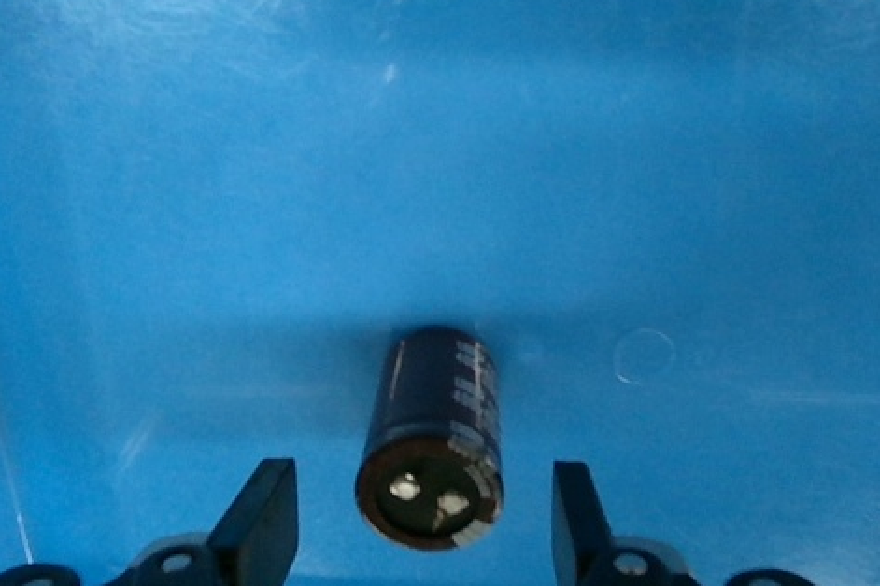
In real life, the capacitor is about 5 cm long.
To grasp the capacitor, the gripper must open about 3 cm.
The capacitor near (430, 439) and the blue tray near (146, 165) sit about 9 cm from each other.
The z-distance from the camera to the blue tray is 17 cm.
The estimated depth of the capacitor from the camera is 14 cm.
